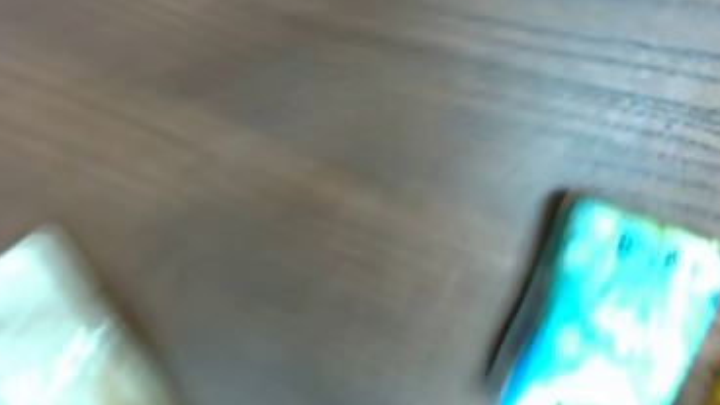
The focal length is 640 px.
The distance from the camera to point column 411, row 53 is 20.3 cm.
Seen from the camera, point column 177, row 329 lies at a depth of 22.2 cm.
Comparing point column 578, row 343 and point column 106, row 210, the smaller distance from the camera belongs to point column 578, row 343.
